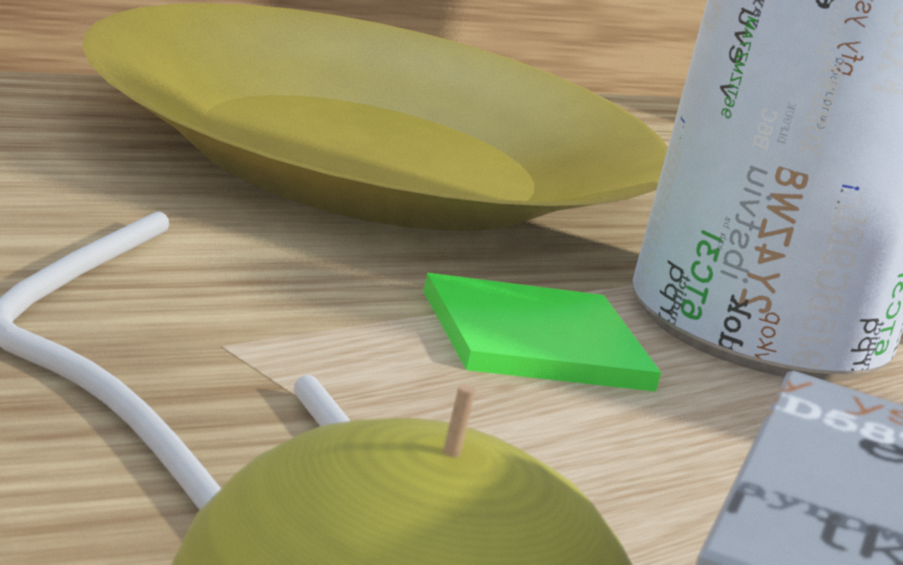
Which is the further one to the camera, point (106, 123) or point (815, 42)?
point (106, 123)

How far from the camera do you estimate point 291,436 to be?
452mm

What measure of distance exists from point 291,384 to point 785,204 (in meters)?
0.139

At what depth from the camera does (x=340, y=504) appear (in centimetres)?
28.5

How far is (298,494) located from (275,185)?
309 millimetres

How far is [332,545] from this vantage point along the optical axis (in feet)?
0.918

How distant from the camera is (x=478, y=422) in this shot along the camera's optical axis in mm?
479

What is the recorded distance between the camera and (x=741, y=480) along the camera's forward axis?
0.259 metres

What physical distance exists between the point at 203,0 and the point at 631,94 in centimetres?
23.0

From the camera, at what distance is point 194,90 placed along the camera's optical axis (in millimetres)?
654

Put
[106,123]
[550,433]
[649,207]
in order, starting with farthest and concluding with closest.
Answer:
1. [649,207]
2. [106,123]
3. [550,433]

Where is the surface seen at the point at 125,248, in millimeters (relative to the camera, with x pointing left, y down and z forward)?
(81, -8, 526)

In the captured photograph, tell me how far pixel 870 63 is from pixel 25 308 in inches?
8.36

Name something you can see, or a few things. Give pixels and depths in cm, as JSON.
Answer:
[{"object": "plate", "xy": [374, 116], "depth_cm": 68.3}]

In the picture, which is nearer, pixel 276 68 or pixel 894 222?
pixel 894 222

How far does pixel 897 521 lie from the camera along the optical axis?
0.258m

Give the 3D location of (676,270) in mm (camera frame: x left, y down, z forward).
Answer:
(-59, -3, 553)

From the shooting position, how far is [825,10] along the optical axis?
51.6 cm
